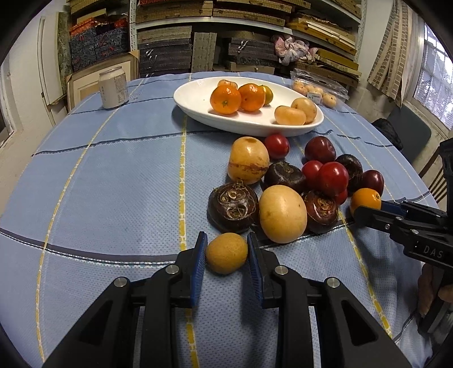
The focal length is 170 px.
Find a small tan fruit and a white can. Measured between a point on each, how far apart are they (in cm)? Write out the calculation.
Small tan fruit: at (226, 252), depth ≈ 10.3 cm
White can: at (113, 87), depth ≈ 25.5 cm
Gap in the image plane ≈ 34.9 cm
Depth gap = 25.5 - 10.3 = 15.2 cm
Distance = √(gap in the image plane² + depth gap²) = √(34.9² + 15.2²) = 38.1 cm
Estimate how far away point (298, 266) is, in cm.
12.2
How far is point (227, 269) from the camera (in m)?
0.104
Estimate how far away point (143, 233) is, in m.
0.129
